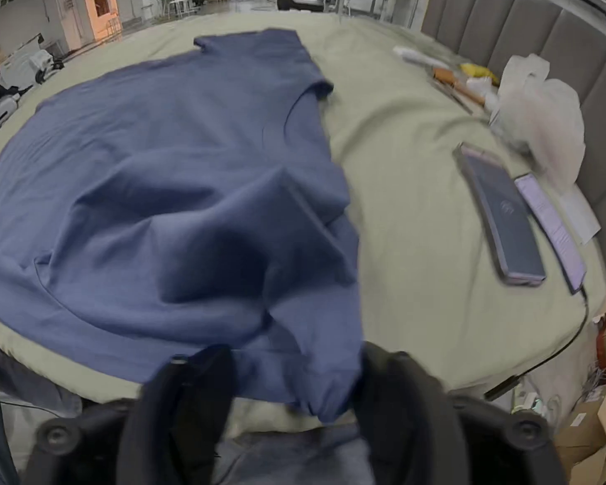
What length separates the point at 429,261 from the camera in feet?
0.498

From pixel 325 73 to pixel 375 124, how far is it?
0.132 m

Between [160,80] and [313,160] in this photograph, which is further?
[160,80]

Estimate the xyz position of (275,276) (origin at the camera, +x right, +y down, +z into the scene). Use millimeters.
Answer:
(-19, 23, 160)

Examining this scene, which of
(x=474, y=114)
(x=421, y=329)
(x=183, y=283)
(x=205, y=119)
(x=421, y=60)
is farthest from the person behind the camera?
(x=421, y=60)

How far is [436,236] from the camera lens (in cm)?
16.1

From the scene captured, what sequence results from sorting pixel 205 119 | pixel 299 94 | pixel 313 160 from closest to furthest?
1. pixel 313 160
2. pixel 205 119
3. pixel 299 94

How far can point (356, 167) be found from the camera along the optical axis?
0.184m

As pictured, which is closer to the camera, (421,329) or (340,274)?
(421,329)

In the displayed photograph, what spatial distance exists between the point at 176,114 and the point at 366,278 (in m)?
0.243

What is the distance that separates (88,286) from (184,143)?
16.2cm

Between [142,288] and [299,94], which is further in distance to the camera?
[299,94]

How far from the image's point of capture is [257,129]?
0.195m

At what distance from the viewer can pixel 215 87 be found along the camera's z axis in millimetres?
233

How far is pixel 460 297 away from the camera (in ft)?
0.462

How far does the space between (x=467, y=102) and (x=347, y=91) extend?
0.261 m

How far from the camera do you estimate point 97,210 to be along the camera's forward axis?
0.179m

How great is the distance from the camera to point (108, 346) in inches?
5.52

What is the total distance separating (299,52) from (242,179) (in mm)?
285

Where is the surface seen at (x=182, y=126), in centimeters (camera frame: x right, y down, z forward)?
(-11.7, -11.4, 19.3)

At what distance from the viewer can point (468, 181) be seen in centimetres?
19.7

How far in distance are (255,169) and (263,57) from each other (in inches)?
9.22

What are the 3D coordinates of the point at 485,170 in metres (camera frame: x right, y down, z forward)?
(0.199, -0.077, 0.199)
